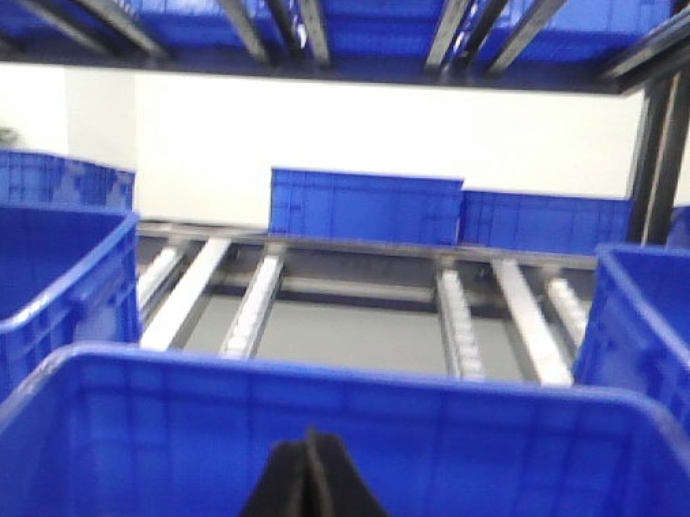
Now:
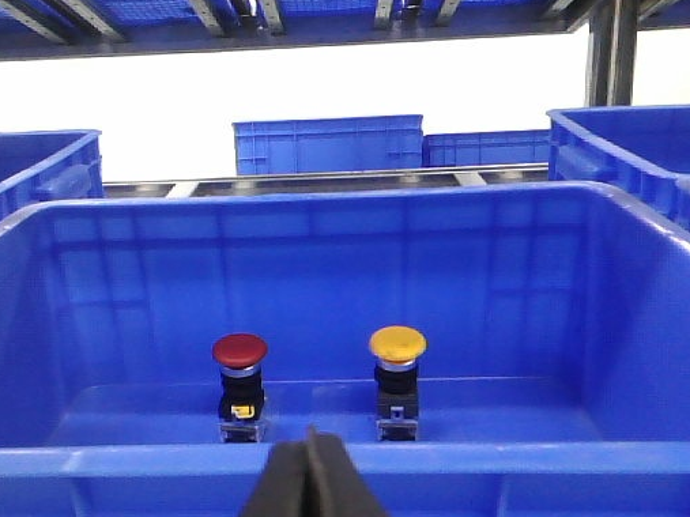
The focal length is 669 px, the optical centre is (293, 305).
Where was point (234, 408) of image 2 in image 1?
out of view
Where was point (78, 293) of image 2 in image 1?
[100, 430]
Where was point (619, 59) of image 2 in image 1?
[671, 131]
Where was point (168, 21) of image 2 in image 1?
[215, 44]
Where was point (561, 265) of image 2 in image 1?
[599, 470]
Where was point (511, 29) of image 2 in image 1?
[562, 87]
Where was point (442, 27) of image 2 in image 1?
[493, 78]
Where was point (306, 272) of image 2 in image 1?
hidden
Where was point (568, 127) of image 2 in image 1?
[617, 279]
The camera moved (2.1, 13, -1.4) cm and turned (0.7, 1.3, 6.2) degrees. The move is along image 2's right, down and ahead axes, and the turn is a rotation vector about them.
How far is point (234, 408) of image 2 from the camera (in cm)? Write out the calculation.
In image 1: out of view, so can't triangulate
Estimated depth: about 47.4 cm
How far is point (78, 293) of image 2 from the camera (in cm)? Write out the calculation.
In image 1: (100, 430)
Lens distortion: small
Without the rotation = (100, 430) rotated by (-0.7, -1.3, -6.2) degrees = (98, 460)
Disparity in y = 460 - 293 = 167 px
Pixels from centre = 460 - 305 = 155 px
Depth = (focal length * move down - pixels from centre * move ahead) / disparity = (669 * 13 - 155 * (-1.4)) / 167 = (8697 - (-217)) / 167 = 8914 / 167 = 53.4 cm
